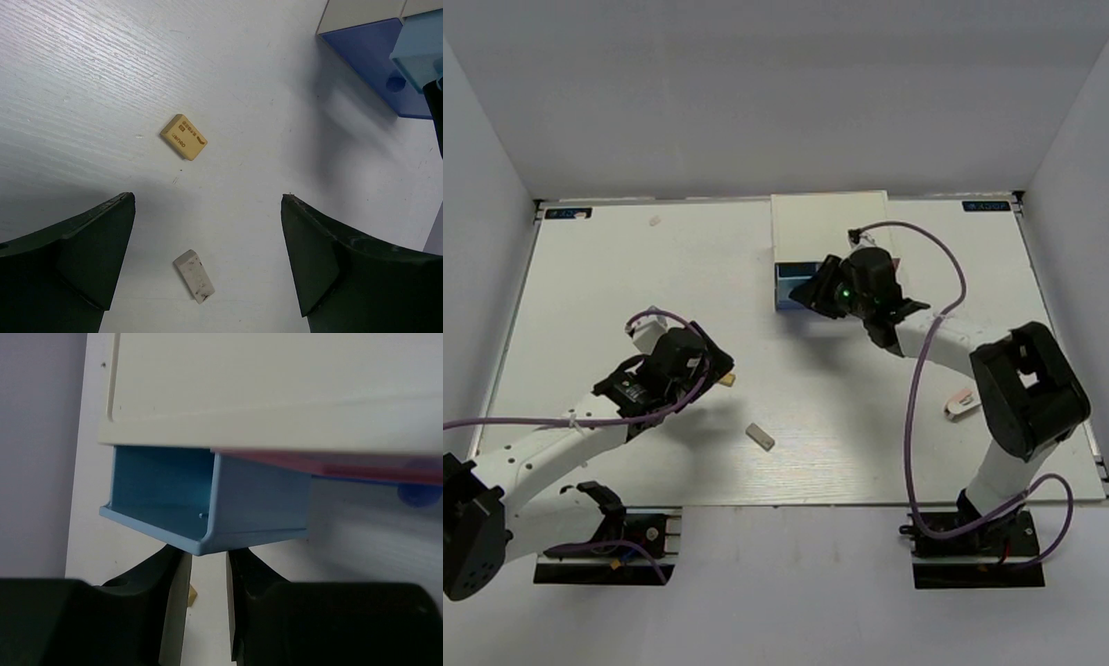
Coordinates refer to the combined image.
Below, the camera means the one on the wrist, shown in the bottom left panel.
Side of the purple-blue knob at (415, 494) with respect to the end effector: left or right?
right

